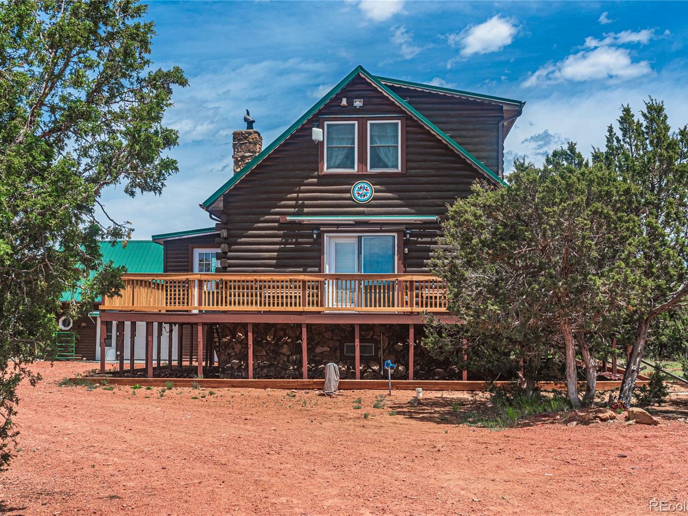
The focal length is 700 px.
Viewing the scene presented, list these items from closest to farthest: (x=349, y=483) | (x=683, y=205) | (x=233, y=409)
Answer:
(x=349, y=483), (x=683, y=205), (x=233, y=409)

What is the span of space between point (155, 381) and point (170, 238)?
7924 millimetres

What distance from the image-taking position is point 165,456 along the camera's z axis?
10.5 metres

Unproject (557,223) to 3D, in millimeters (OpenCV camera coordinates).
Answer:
(3724, -608, 12165)

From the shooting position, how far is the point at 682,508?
7497 millimetres

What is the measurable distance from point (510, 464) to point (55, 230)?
6.64 meters

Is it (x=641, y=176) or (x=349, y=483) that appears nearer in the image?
(x=349, y=483)

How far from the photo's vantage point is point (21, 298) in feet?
23.6

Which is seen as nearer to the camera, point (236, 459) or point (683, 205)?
point (236, 459)

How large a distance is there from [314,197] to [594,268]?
9666mm

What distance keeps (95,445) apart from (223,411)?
3795 millimetres

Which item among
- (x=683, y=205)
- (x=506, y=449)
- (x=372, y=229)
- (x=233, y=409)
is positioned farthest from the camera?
(x=372, y=229)

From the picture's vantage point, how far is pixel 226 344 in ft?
65.3

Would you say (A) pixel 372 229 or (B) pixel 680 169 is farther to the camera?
(A) pixel 372 229

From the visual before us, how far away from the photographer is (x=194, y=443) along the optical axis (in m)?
11.5

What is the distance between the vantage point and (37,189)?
7181 millimetres

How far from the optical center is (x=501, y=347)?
47.6ft

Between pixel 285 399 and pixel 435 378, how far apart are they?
4.77 metres

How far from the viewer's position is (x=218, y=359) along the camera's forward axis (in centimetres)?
2000

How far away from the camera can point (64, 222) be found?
7.24 meters

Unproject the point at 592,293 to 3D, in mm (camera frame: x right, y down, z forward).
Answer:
(4292, 619, 12058)

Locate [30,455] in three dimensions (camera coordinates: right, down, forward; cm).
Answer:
(-477, 301, 1058)

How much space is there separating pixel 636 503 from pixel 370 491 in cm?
302
